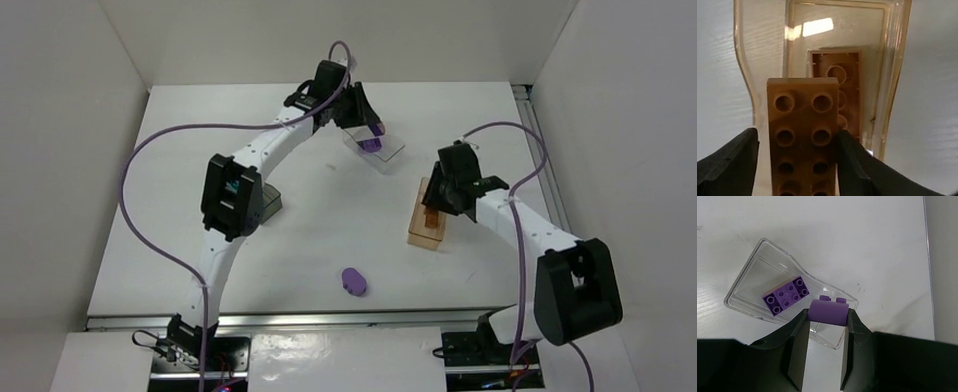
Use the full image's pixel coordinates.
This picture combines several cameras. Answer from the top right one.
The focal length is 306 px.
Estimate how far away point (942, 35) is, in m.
0.184
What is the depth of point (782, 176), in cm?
14.1
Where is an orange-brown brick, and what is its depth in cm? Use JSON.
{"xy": [803, 108], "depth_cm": 13.2}
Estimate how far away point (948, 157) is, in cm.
20.3
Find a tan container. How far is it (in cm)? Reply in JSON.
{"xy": [747, 29], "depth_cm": 21.4}
